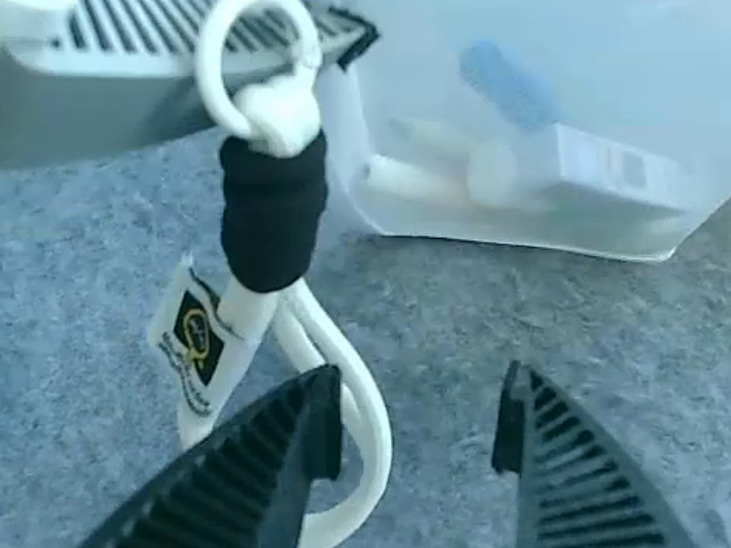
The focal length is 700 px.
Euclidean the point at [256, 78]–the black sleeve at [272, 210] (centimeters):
2.2
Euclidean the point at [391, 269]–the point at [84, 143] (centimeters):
20.1
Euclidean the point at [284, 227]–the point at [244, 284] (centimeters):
1.4
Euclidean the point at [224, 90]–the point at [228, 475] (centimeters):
5.7
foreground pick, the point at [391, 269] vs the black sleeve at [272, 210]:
black sleeve at [272, 210]
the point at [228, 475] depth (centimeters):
10.1
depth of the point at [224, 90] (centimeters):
10.7
